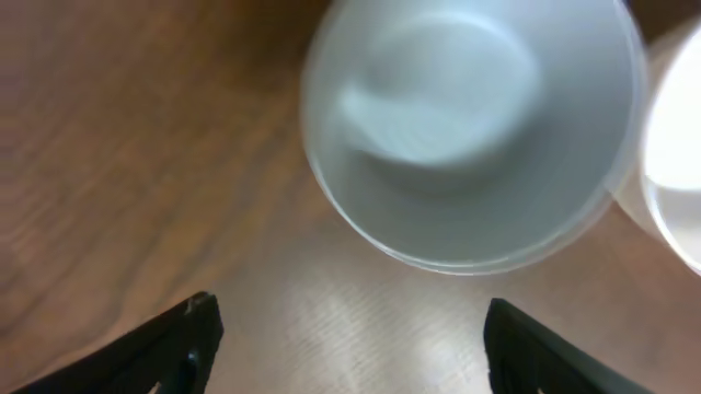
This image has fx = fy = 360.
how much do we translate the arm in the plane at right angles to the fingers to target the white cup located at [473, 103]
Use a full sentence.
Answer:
The gripper is lined up with the white cup located at [473, 103] once it moves 6.0 centimetres to the right and 4.1 centimetres up.
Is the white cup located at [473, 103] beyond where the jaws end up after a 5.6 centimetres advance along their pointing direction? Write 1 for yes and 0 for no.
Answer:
1
